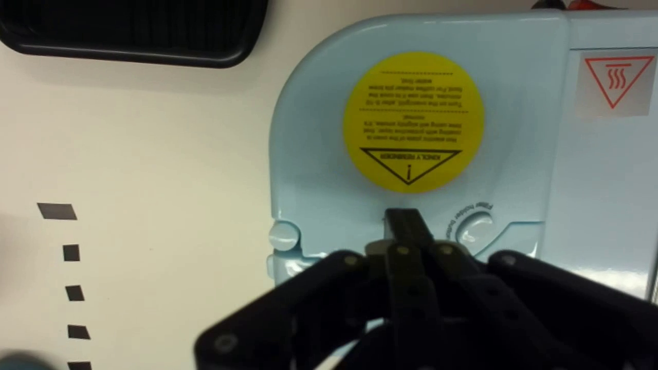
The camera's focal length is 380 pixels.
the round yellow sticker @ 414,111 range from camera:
17.3 cm.
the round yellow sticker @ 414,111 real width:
6.4 cm.
